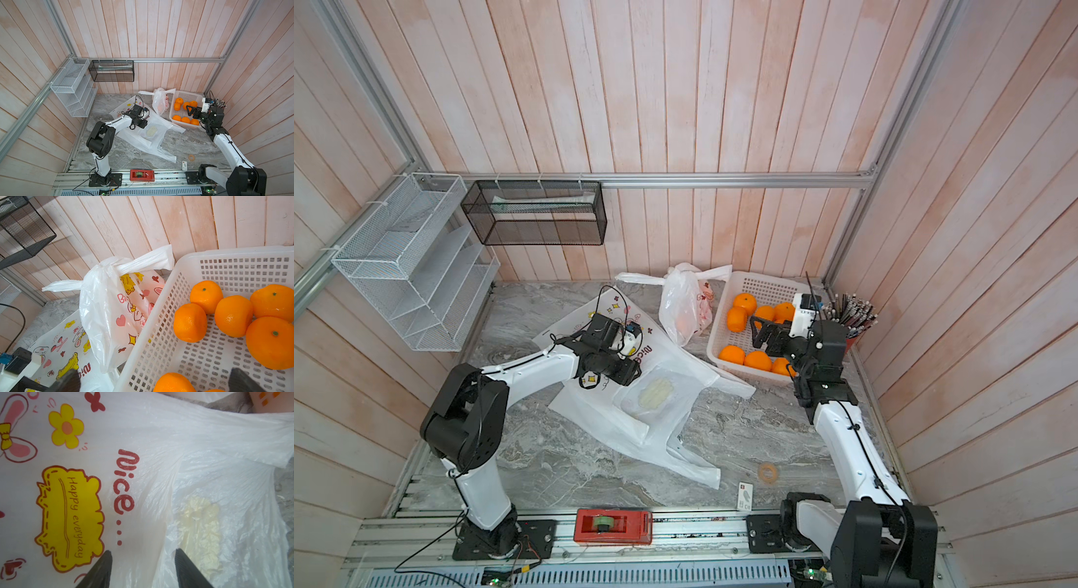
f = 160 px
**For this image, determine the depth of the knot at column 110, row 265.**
34.5 cm

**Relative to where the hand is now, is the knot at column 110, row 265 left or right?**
Left

